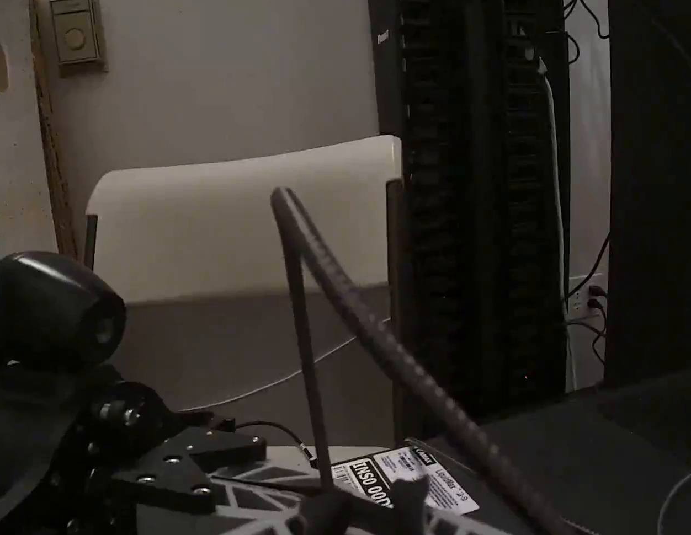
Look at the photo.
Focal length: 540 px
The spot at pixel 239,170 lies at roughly 81.5 centimeters from the camera.
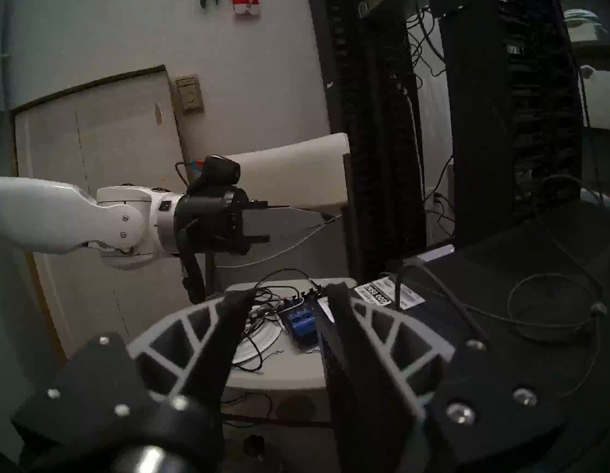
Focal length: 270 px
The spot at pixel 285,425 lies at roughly 77.3 centimeters from the camera.
